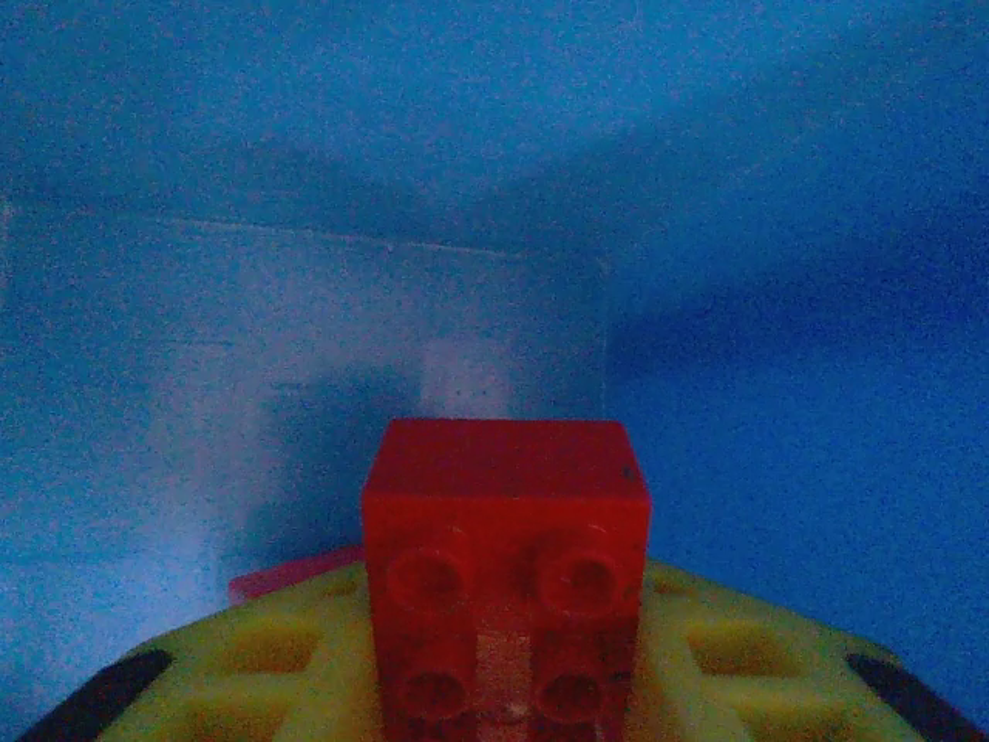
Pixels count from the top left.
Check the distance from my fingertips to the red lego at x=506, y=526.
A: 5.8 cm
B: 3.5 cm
B
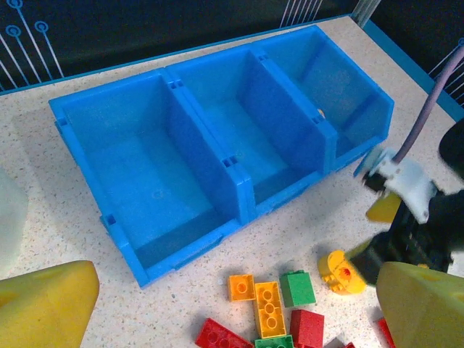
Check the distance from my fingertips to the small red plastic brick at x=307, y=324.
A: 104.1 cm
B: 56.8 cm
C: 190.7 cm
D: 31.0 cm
D
